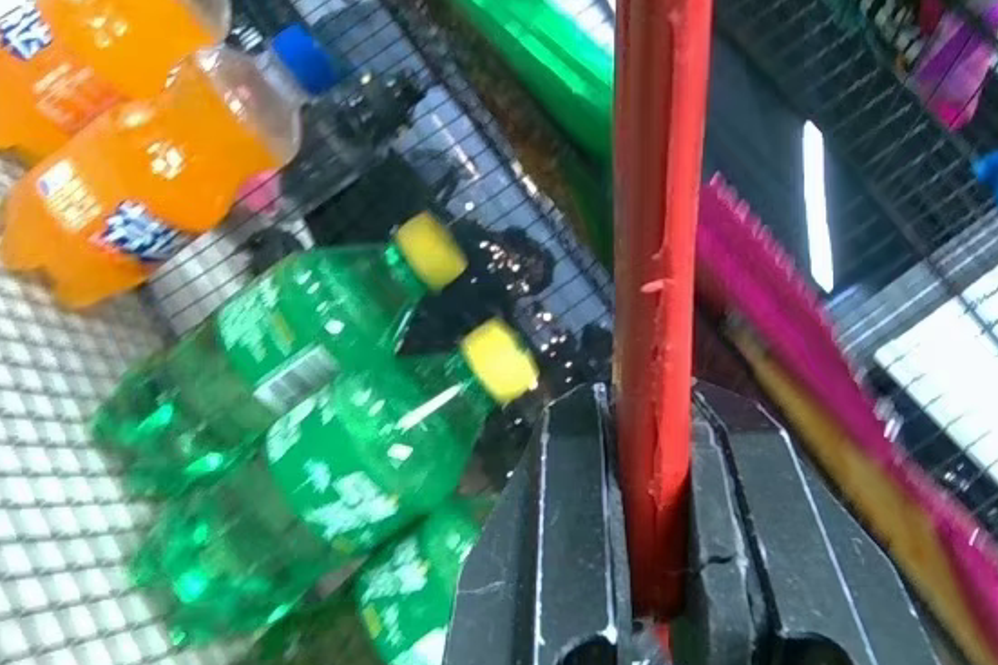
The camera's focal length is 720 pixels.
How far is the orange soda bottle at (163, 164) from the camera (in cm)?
29.3
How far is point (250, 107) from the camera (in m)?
0.29
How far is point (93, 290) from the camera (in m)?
0.30
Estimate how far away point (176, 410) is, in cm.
27.0
